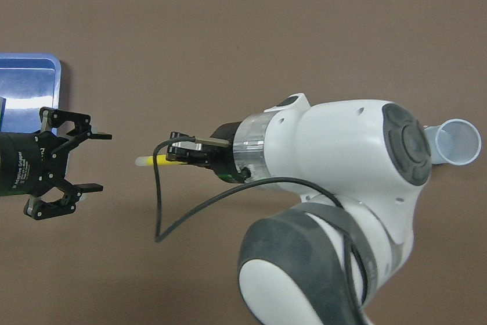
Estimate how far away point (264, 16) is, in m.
0.924
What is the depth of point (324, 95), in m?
0.893
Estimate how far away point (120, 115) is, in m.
0.883
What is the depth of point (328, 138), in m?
0.343
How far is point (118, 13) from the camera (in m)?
0.919
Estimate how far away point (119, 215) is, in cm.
84.9
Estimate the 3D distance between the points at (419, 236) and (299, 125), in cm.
63.0
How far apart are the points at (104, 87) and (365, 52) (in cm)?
59.8
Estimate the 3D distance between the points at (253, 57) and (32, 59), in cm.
48.6
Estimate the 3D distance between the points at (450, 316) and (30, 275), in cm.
87.4
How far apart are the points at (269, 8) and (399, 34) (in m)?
0.306
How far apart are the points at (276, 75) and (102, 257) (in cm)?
54.0
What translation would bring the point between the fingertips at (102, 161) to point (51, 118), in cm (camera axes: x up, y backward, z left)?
6.3, 9.2, 3.3
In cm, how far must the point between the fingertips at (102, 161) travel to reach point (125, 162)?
27.5
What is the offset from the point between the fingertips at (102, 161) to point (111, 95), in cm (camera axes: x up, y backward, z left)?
11.8, -29.3, 8.0
